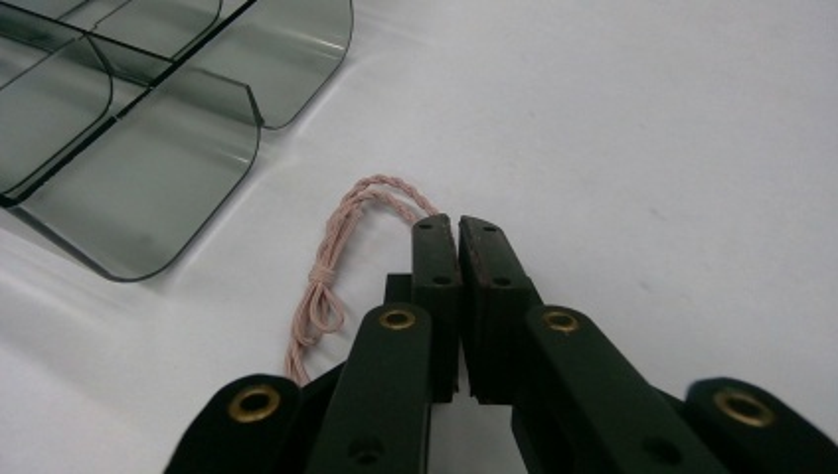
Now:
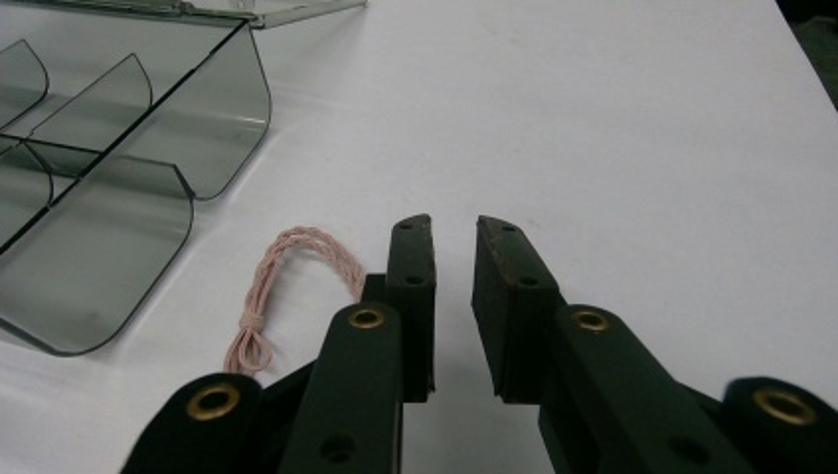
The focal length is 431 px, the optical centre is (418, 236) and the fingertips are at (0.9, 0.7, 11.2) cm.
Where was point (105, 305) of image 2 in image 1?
[161, 230]
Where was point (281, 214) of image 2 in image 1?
[354, 155]
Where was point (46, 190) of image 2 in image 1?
[106, 94]
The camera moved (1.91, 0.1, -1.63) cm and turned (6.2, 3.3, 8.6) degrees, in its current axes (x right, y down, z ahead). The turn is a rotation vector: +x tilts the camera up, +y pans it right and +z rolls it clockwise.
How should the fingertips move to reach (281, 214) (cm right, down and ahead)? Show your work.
Same point in image 1: (354, 155)
Lens distortion: small
Corrected for the turn = (354, 155) rotated by (-6.2, -3.3, -8.6) degrees = (322, 214)
Shift in x = 322 - 281 = 41 px
Pixels from centre = 322 - 418 = -96 px
Depth = (focal length × move right - pixels from centre × move ahead) / shift = (431 × 1.91 - (-96) × (-1.63)) / 41 = (823.21 - 156.48) / 41 = 666.73 / 41 = 16.3 cm
Right of the camera = (x - centre x) × depth / focal length = (281 - 418) × 16.3 / 431 = -5.2 cm
Down from the camera = (y - centre y) × depth / focal length = (214 - 236) × 16.3 / 431 = -0.8 cm
From the fingertips = (right, down, depth) - fingertips = (-5.2, -0.8, 16.3) - (0.9, 0.7, 11.2) = (-6.1, -1.5, 5.1) cm
If I closed now, would that point be between the fingertips? no
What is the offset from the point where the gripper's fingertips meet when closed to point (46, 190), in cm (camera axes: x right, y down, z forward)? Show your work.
Same point in image 1: (106, 94)
Lens distortion: small, but the parallax is too slight for a reliable depth
Depth by eye ≈ 16.8 cm
Right of the camera ≈ -14.7 cm
Down from the camera ≈ -1.8 cm
From the fingertips = (right, down, depth) - fingertips = (-14.7, -1.8, 16.8) - (0.9, 0.7, 11.2) = (-15.6, -2.5, 5.6) cm
If I closed now, would that point be between the fingertips? no
